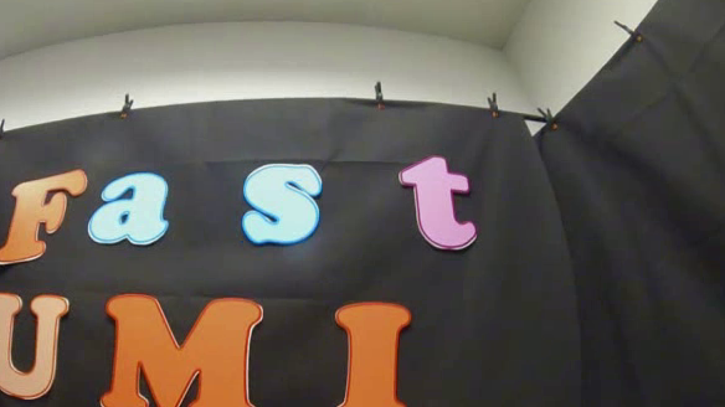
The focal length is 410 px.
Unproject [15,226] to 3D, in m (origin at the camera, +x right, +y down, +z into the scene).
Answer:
(-0.801, 0.003, 0.718)

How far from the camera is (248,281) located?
739 millimetres

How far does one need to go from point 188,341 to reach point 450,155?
2.421 feet

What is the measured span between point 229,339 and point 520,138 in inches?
35.58

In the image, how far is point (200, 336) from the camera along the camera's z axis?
2.206 ft

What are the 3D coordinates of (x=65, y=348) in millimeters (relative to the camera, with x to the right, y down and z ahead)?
(-591, 302, 612)

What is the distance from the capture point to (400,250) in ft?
2.701

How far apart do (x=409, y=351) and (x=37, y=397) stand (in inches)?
31.04

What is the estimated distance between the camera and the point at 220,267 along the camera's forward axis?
2.448 ft

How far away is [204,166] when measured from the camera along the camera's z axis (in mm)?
855

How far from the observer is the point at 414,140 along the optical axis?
3.174ft

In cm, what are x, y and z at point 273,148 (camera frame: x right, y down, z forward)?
(-18.9, -14.5, 90.1)

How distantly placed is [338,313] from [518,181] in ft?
1.876

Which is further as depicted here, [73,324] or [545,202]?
[545,202]

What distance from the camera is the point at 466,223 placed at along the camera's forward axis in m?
0.878

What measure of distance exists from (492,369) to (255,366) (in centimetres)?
47.4

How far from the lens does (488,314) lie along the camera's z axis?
2.598 feet

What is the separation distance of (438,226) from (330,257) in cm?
24.6

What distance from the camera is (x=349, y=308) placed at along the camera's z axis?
74.5 centimetres

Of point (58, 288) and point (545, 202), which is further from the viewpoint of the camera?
point (545, 202)
